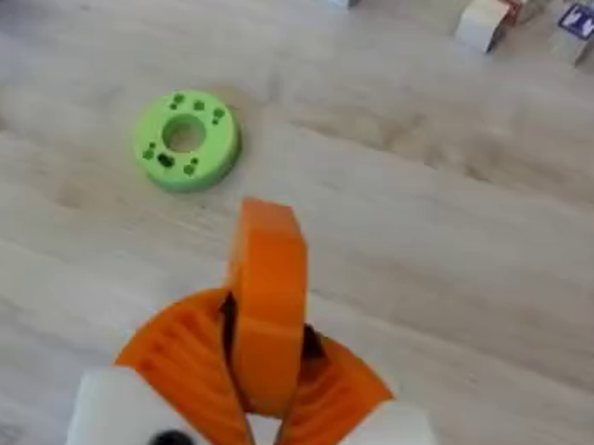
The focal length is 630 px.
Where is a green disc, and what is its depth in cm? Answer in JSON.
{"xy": [186, 131], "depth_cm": 54.3}
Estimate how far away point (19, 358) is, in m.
0.496
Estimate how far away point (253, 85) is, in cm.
55.5
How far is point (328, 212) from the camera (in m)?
0.509
